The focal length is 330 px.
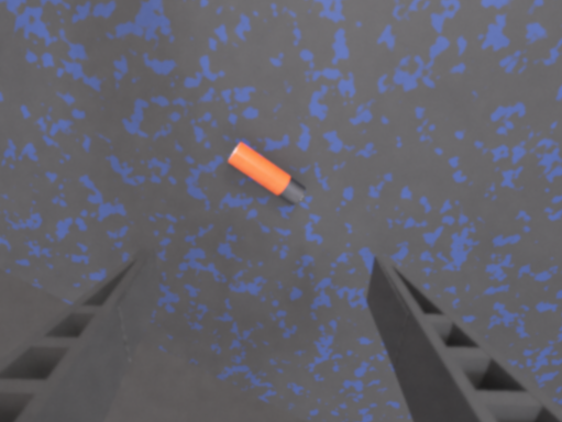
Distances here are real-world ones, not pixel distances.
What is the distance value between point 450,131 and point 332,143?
0.233ft

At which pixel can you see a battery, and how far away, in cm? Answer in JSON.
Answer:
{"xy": [266, 174], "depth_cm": 19.7}

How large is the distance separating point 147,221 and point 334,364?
7.63 inches

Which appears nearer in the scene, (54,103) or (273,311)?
(54,103)

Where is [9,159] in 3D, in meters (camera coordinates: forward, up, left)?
(0.205, 0.033, 0.178)

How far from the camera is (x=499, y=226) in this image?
0.23 m

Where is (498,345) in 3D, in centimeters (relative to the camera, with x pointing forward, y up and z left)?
(27.3, -10.9, -17.5)

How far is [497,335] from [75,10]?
1.201ft

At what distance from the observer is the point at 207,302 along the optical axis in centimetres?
25.3

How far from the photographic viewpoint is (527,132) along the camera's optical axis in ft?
0.67

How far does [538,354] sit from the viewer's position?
27.7 cm

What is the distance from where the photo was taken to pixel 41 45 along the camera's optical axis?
0.18m

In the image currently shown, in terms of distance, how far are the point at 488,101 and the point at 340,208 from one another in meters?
0.11

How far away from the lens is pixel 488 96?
7.67 inches

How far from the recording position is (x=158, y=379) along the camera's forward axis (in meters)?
1.32

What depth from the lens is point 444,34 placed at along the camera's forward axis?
18.1cm
